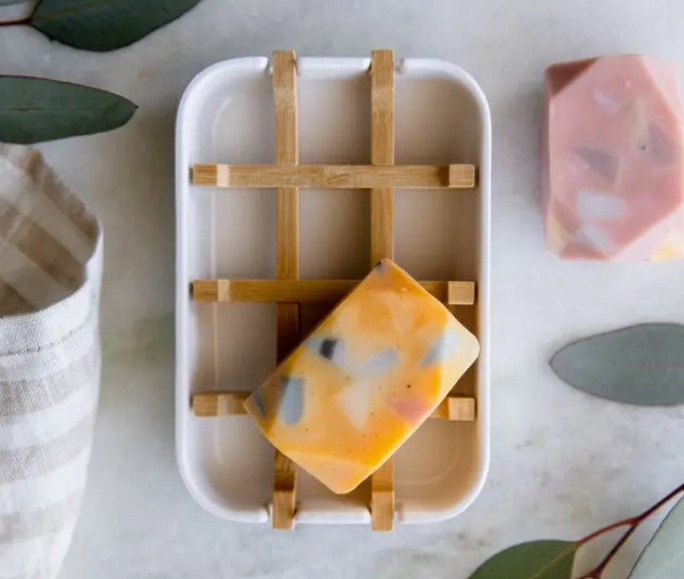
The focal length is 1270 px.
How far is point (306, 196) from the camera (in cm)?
38.0
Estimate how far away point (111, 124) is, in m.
0.379
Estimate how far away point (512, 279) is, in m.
0.389
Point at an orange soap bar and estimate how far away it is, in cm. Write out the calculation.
Location: (364, 378)
Edge pixels: (287, 455), (440, 302)
Size in the image = √((440 - 287)² + (455 - 302)²) = 216 px
Real size ≈ 6.0 cm
Depth = focal length × real size / size in the image = 1270 × 6.0 / 216 = 35.3 cm
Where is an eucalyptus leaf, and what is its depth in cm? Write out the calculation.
Location: (530, 561)
Edge pixels: (469, 577), (577, 551)
Size in the image = √((577 - 469)² + (577 - 551)²) = 111 px
Real size ≈ 3.4 cm
Depth = focal length × real size / size in the image = 1270 × 3.4 / 111 = 38.9 cm
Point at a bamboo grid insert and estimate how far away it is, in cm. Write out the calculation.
Location: (327, 291)
Edge pixels: (291, 528), (376, 50)
Size in the image = √((376 - 291)² + (528 - 50)²) = 485 px
Real size ≈ 14.0 cm
Depth = focal length × real size / size in the image = 1270 × 14.0 / 485 = 36.7 cm
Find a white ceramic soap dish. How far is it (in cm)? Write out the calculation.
Location: (324, 264)
Edge pixels: (304, 521), (340, 59)
Size in the image = √((340 - 304)² + (521 - 59)²) = 463 px
Real size ≈ 13.9 cm
Depth = focal length × real size / size in the image = 1270 × 13.9 / 463 = 38.1 cm
